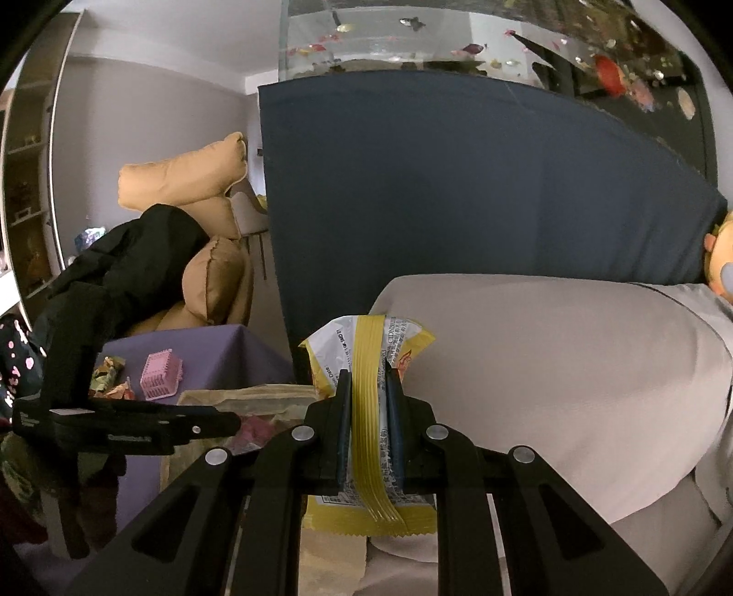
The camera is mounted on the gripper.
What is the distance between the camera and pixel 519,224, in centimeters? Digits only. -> 32.0
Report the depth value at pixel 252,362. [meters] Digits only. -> 0.481
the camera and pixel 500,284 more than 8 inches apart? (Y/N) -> Y
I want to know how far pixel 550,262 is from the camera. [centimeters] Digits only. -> 33.6
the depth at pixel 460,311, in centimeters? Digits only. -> 22.8
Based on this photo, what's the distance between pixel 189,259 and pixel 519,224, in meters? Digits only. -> 0.821
